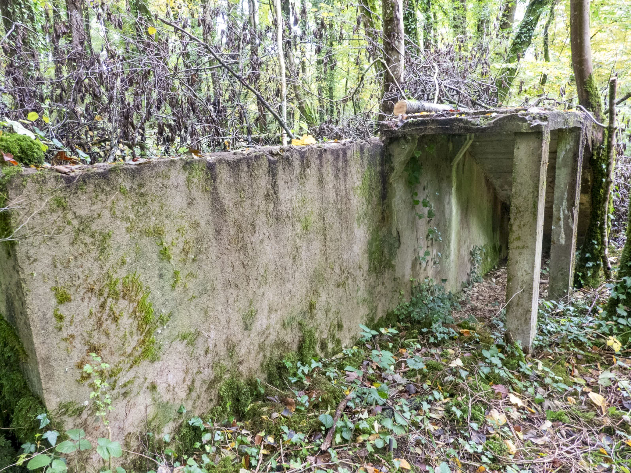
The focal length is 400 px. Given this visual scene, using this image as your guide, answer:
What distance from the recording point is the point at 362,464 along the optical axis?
2.94 metres

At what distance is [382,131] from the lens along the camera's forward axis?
4.83 meters

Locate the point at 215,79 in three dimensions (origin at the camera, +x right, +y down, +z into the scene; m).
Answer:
(-1.28, -2.00, 5.07)

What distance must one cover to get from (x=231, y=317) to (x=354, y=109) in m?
4.73

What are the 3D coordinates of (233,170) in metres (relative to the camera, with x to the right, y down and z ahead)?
(-0.63, -0.51, 3.05)

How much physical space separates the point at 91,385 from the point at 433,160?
492 centimetres

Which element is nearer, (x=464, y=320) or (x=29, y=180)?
(x=29, y=180)

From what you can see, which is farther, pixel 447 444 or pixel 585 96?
pixel 585 96

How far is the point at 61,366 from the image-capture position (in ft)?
7.17

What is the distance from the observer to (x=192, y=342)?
2884 millimetres

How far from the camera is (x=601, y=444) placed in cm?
336

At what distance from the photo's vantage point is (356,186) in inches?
173

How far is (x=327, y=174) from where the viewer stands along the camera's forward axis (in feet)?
13.0

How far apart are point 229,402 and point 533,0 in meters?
12.9

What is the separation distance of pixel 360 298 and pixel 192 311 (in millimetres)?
2311

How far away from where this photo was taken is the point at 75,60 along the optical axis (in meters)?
4.32

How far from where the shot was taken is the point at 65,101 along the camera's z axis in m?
4.26

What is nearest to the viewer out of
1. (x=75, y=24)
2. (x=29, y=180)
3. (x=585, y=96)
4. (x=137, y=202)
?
(x=29, y=180)

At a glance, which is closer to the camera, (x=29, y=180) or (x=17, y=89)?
(x=29, y=180)

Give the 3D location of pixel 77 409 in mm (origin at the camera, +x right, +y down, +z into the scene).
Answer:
(-1374, 1000, 2281)

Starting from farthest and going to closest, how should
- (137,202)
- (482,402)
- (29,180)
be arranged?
(482,402) → (137,202) → (29,180)

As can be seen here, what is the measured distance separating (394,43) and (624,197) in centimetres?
647

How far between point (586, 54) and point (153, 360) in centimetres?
794
